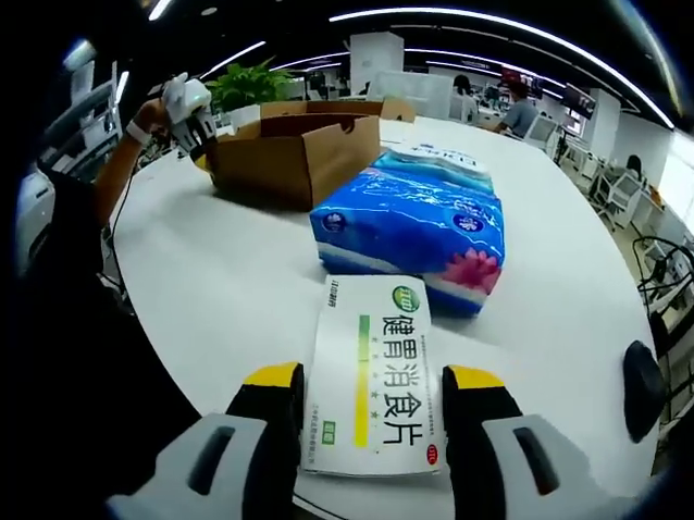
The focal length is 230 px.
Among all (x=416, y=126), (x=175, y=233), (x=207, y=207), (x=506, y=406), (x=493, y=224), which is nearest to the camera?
(x=506, y=406)

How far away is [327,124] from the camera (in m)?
0.343

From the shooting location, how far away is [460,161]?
0.671 feet

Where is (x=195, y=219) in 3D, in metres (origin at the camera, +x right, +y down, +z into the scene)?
(-0.236, -0.063, 0.294)

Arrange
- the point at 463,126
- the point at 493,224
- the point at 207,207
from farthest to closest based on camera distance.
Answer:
the point at 463,126 > the point at 207,207 > the point at 493,224

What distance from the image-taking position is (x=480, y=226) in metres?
0.128

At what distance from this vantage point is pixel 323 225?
0.165 metres

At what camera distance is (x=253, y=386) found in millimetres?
81

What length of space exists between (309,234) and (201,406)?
188 millimetres

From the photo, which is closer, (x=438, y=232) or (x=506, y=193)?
(x=438, y=232)

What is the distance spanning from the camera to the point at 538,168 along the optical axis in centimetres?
41.8

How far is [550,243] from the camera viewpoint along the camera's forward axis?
20.0 centimetres

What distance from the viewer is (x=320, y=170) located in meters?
0.243

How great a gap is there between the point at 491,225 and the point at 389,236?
0.069 m

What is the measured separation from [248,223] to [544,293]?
331 mm

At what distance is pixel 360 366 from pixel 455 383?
0.046 metres

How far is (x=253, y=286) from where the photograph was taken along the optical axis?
18.7 centimetres

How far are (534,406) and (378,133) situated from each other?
14.56 inches

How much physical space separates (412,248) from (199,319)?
18.0cm

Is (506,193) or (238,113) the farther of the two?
(238,113)

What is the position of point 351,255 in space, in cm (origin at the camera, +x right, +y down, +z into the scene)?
(0.4, -0.4, 16.8)

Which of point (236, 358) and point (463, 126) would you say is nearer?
point (236, 358)

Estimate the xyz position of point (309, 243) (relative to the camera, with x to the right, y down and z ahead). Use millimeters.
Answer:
(-37, -17, 224)
